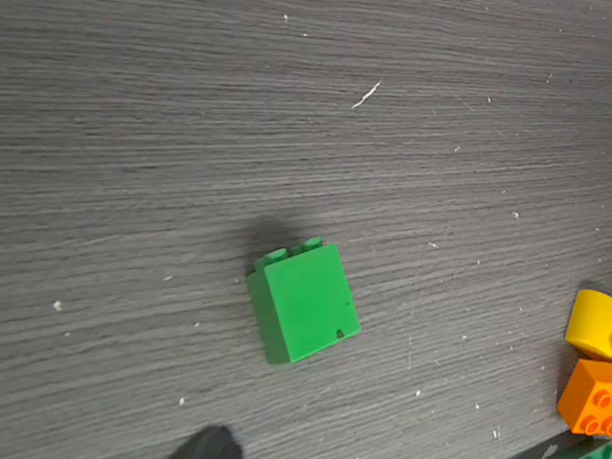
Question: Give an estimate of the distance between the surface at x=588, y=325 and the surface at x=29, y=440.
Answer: Looks like 26 centimetres.

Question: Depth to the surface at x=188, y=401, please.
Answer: Its depth is about 29 centimetres.

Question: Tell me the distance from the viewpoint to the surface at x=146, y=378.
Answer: Roughly 28 centimetres from the viewpoint.

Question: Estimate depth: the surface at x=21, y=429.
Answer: The depth is 27 centimetres.

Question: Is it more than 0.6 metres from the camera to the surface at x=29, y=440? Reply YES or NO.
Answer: NO

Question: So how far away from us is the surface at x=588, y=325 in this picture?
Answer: Looks like 33 centimetres.

